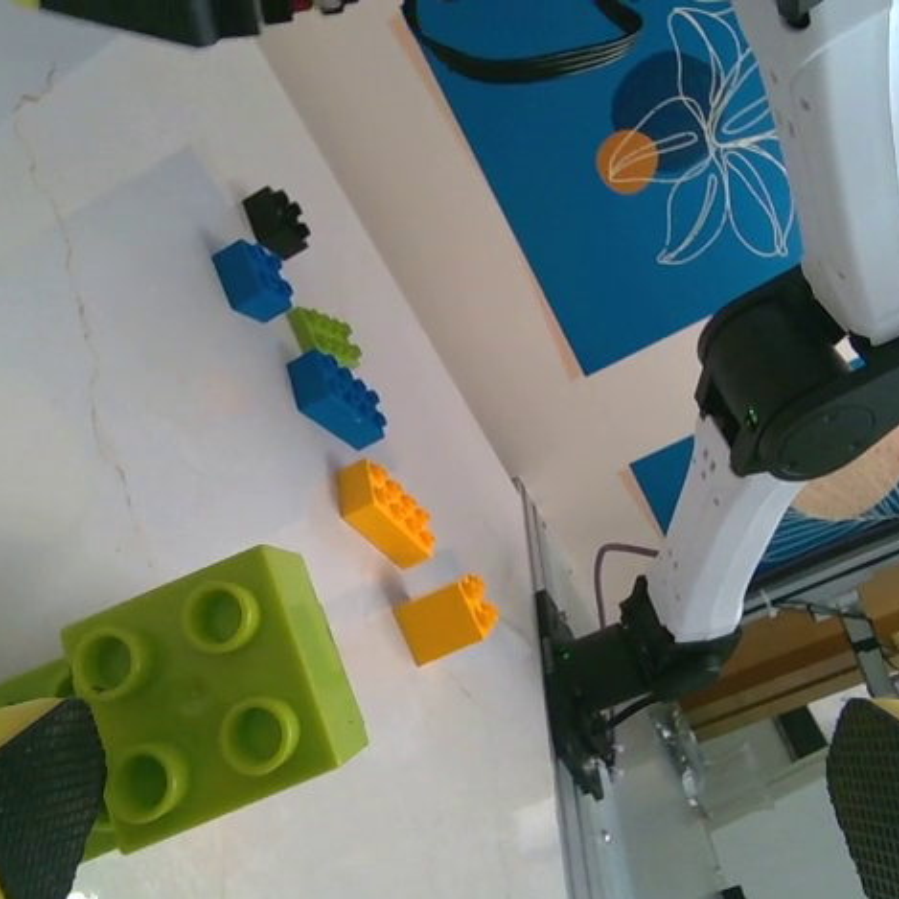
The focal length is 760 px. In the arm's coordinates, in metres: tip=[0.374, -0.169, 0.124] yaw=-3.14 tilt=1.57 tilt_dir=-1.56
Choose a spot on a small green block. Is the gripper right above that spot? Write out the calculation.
Small green block: at (211, 679)
Going straight down, the gripper lands at: (344, 792)
Offset right in the image: about -0.019 m
Offset up in the image: about 0.010 m
Image right, in the arm's axes = (cos(yaw), sin(yaw)) = (cos(-3.14), sin(-3.14)) = (-1.000, -0.002)
Image up, in the arm's axes = (-sin(yaw), cos(yaw)) = (0.002, -1.000)
Move = offset right * image right + offset up * image up = -0.019 * (-1.000, -0.002) + 0.010 * (0.002, -1.000) = (0.019, -0.010) m
Target = tip + move = (0.374, -0.169) + (0.019, -0.010) = (0.393, -0.179) m
Distance to move = sqrt(0.019^2 + (-0.010)^2) = 0.021 m
Lined up (within 0.02 m)? 0.021 >= 0.02, so no
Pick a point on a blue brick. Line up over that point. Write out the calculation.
Blue brick: at (330, 393)
Going straight down, the gripper lands at: (344, 792)
Offset right in the image: about 0.019 m
Offset up in the image: about 0.297 m
Image right, in the arm's axes = (cos(yaw), sin(yaw)) = (cos(-3.14), sin(-3.14)) = (-1.000, -0.002)
Image up, in the arm's axes = (-sin(yaw), cos(yaw)) = (0.002, -1.000)
Move = offset right * image right + offset up * image up = 0.019 * (-1.000, -0.002) + 0.297 * (0.002, -1.000) = (-0.018, -0.297) m
Target = tip + move = (0.374, -0.169) + (-0.018, -0.297) = (0.356, -0.466) m
Distance to move = sqrt((-0.018)^2 + (-0.297)^2) = 0.298 m
Lined up to begin with (within 0.02 m)? 0.298 >= 0.02, so no
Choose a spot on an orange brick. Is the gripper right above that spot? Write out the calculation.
Orange brick: at (455, 618)
Going straight down, the gripper lands at: (344, 792)
Offset right in the image: about 0.137 m
Offset up in the image: about 0.240 m
Image right, in the arm's axes = (cos(yaw), sin(yaw)) = (cos(-3.14), sin(-3.14)) = (-1.000, -0.002)
Image up, in the arm's axes = (-sin(yaw), cos(yaw)) = (0.002, -1.000)
Move = offset right * image right + offset up * image up = 0.137 * (-1.000, -0.002) + 0.240 * (0.002, -1.000) = (-0.137, -0.240) m
Target = tip + move = (0.374, -0.169) + (-0.137, -0.240) = (0.237, -0.409) m
Distance to move = sqrt((-0.137)^2 + (-0.240)^2) = 0.276 m
Lined up (within 0.02 m)? 0.276 >= 0.02, so no
